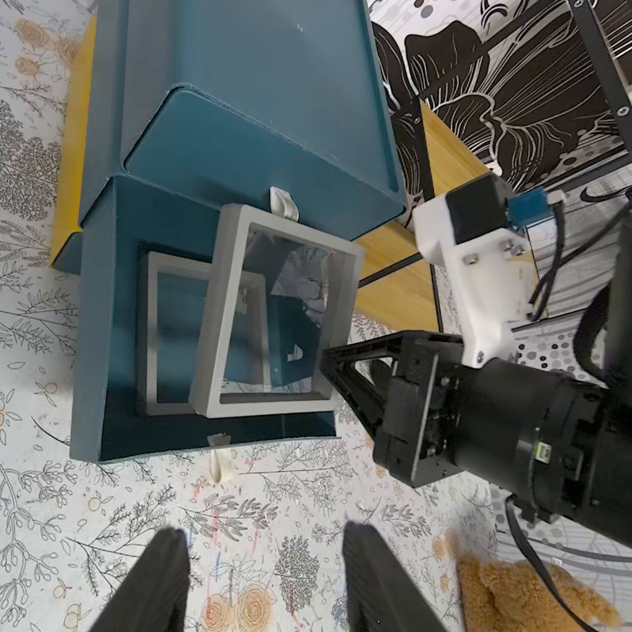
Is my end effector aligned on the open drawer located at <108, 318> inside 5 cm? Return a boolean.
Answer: False
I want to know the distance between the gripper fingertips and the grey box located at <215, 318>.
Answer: 14.3 cm
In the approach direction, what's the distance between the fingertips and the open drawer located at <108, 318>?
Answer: 14.7 cm
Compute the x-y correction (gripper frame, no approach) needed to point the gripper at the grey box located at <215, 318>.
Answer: 2.4 cm to the left and 2.1 cm down
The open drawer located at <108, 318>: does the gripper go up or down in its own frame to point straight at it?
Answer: Down
